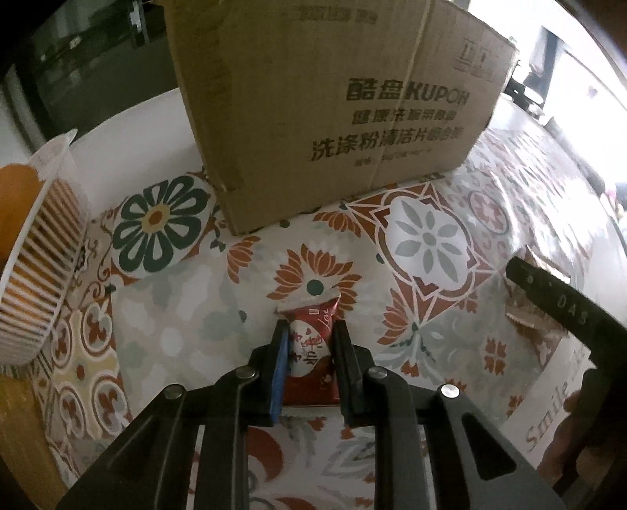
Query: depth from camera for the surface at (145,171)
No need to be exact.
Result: About 19 cm from the camera.
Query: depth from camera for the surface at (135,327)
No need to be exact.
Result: About 12 cm from the camera.
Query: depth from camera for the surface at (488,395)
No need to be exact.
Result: About 11 cm from the camera.
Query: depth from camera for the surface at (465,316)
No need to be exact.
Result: About 14 cm from the camera.
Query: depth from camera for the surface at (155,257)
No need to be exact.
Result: About 14 cm from the camera.
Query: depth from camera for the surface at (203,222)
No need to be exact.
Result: About 16 cm from the camera.
